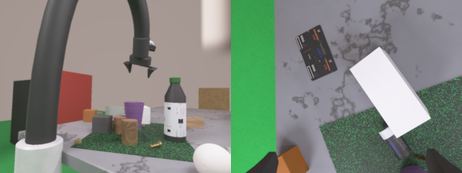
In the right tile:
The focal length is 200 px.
The bolt located at (x=419, y=158) and the point at (x=365, y=61): distance (inches)?
Answer:
6.8in
Depth-wise, how much farther is the point at (x=248, y=39) than the battery located at (x=395, y=143) (inches)?
Answer:
37.1in
Let me check the distance from the card located at (x=316, y=53) to the battery located at (x=395, y=143). I need it in inches.
Answer:
7.9in
Length of the straight line joining the block located at (x=390, y=92) and the point at (x=248, y=39) (inches)?
Answer:
47.9in
At what distance from the camera does the block located at (x=390, y=92) appear (inches)?
Answer:
10.1in
